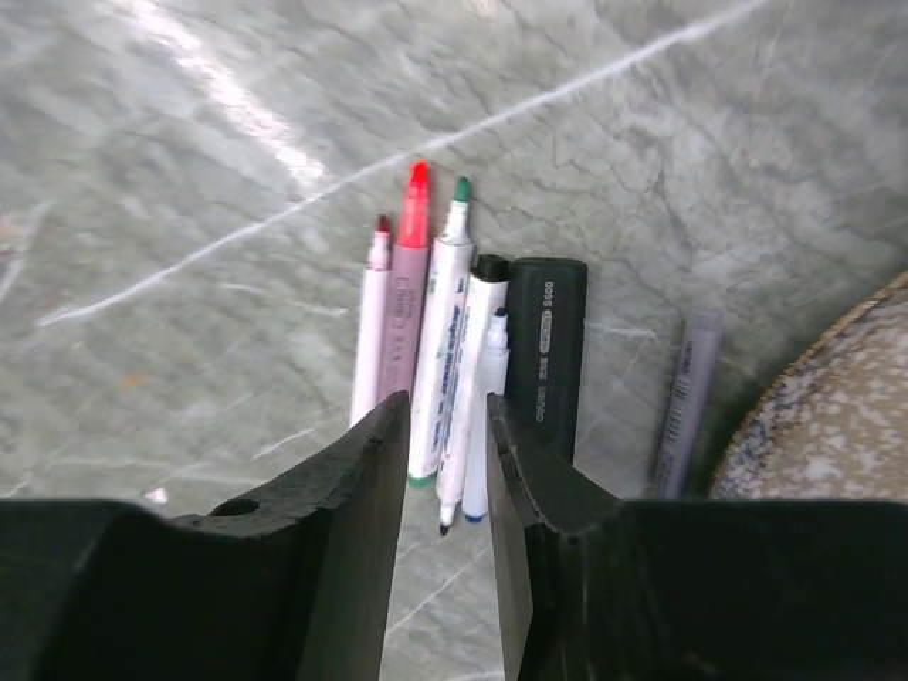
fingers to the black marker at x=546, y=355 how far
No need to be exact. Something like 2 inches.
